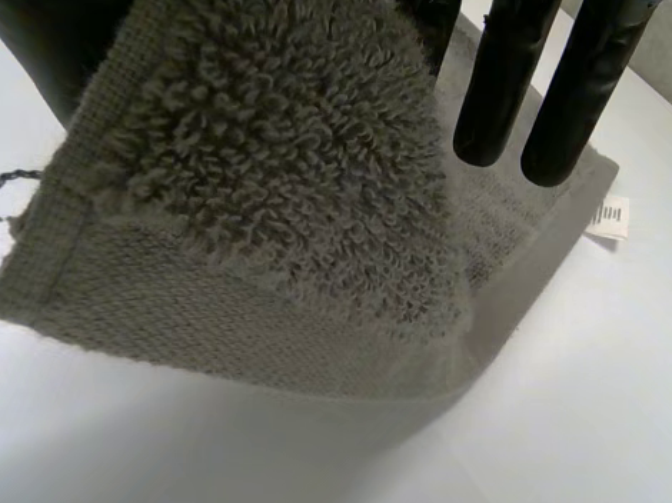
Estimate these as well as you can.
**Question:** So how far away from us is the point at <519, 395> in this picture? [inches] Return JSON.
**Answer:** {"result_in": 8.2}

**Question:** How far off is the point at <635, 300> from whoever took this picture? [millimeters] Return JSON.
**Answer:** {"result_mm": 283}

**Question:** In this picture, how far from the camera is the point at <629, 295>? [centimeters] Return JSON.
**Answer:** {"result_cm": 28.3}

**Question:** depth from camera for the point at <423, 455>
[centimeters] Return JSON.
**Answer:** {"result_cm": 17.4}

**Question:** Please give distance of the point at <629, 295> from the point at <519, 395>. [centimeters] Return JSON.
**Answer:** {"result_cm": 11.5}

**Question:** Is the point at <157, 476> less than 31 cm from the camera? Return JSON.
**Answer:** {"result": true}

